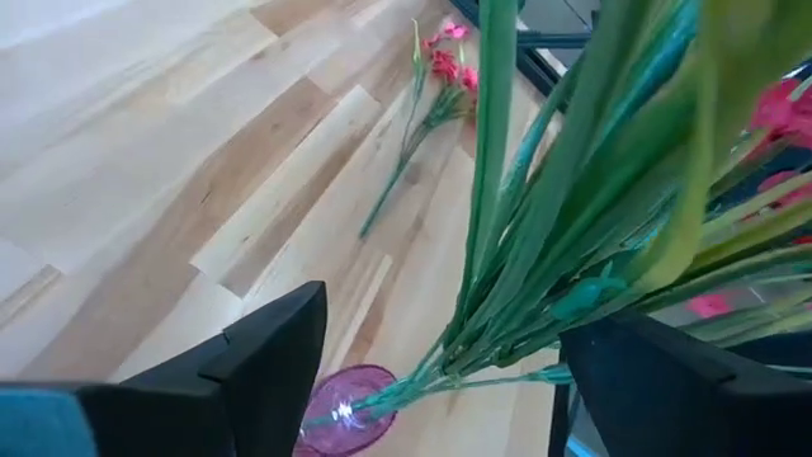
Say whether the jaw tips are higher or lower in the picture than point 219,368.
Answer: Higher.
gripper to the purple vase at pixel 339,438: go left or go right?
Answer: Left.
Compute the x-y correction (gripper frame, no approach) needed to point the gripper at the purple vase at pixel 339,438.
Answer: Left 0.050 meters, down 0.137 meters.
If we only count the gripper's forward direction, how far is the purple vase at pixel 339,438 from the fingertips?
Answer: 0.084 meters.
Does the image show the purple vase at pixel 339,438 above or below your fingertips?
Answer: Below.
